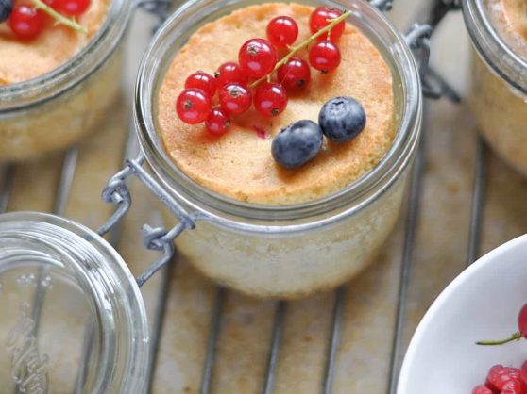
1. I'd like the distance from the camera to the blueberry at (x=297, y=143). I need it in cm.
52.4 cm
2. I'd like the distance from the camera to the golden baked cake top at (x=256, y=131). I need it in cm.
54.7 cm
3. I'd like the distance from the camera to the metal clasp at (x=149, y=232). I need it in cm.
54.4 cm
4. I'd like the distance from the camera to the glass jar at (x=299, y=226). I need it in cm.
53.3 cm
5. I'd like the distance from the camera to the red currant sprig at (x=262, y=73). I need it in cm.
54.2 cm
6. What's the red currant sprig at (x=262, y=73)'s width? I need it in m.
0.025 m
